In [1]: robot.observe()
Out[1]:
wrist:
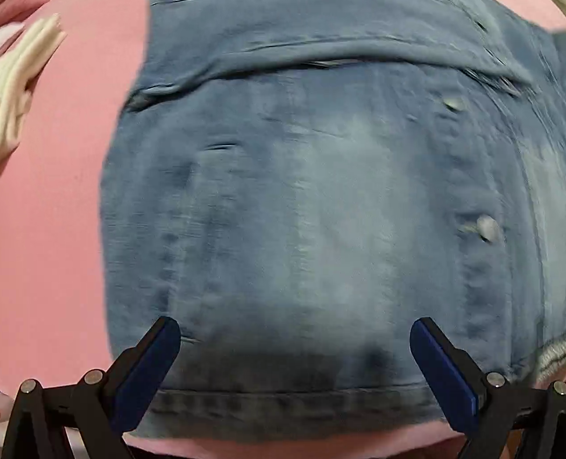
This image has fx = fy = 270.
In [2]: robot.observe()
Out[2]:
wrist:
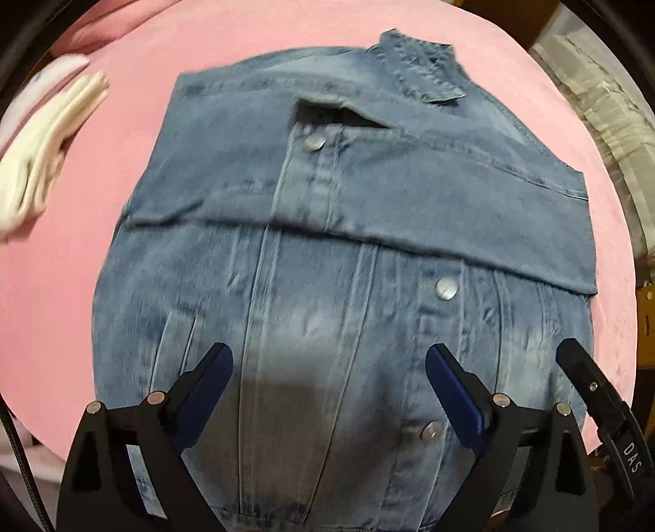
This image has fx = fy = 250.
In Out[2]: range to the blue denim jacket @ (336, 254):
176 millimeters
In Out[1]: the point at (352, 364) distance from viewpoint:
137 millimeters
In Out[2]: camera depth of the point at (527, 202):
203 millimeters
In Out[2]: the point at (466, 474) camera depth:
140 millimeters
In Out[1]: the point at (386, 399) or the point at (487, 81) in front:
the point at (386, 399)
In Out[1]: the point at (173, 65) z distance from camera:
191 millimeters
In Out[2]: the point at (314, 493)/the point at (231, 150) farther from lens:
the point at (231, 150)
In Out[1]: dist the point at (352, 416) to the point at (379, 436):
28 millimeters
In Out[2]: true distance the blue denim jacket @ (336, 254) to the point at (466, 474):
214 millimeters
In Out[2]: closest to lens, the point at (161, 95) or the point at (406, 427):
the point at (406, 427)
